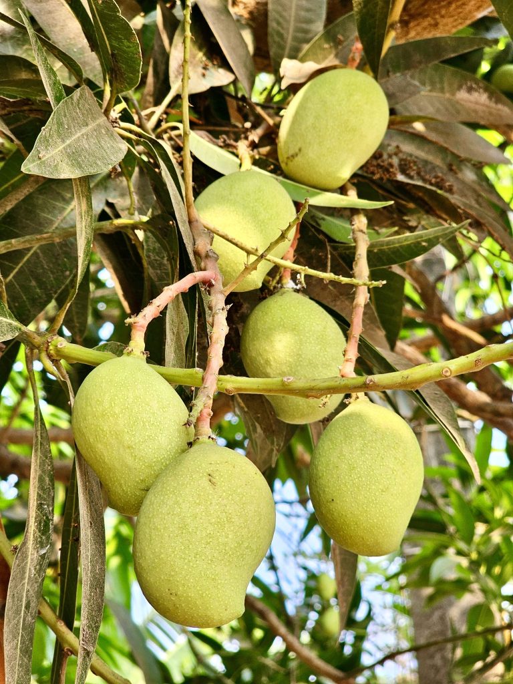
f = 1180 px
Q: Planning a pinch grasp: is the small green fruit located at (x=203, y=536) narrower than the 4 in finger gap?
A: Yes
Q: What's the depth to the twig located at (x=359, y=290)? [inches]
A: Depth: 26.8 in.
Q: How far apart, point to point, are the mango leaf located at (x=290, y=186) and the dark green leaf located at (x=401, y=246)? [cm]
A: Around 8.1 cm, point to point.
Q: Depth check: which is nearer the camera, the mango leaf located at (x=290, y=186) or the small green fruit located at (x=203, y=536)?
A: It looks like the small green fruit is nearer.
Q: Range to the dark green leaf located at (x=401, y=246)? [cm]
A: Around 75.8 cm.
